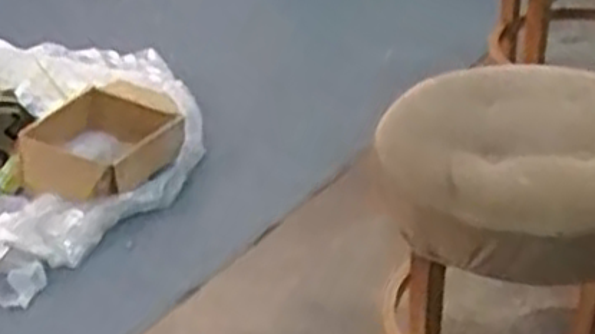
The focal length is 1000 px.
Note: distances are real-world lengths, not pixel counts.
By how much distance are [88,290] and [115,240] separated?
0.511 ft

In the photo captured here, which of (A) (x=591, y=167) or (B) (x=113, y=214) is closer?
(A) (x=591, y=167)

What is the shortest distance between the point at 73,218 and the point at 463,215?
1.240 m

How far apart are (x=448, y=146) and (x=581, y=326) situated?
26.07 inches

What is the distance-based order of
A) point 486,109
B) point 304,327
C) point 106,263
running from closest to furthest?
point 486,109, point 304,327, point 106,263

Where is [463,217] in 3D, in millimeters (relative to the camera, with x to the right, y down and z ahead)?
(214, 65, 1306)

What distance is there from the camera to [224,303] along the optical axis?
202.0 cm

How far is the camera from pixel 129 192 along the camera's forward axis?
2.337 meters

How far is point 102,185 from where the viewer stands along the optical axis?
2.337m

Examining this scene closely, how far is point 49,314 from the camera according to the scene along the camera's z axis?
7.157 feet

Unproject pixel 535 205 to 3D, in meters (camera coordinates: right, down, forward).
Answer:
(0.312, 0.052, 1.339)

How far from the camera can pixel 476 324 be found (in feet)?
6.721

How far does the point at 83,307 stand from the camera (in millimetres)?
2200

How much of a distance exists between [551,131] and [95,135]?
126.0 centimetres

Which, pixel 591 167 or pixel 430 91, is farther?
pixel 430 91

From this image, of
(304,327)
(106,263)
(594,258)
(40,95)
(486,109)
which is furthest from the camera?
(40,95)

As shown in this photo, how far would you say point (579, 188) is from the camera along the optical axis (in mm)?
1346

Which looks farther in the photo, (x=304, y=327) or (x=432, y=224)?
(x=304, y=327)

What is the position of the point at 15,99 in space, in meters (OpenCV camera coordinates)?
(-0.714, -0.171, 2.507)

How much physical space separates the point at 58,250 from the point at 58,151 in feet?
0.799

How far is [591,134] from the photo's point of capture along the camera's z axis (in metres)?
1.507

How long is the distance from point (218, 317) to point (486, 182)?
0.780m

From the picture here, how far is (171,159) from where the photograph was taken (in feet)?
7.859
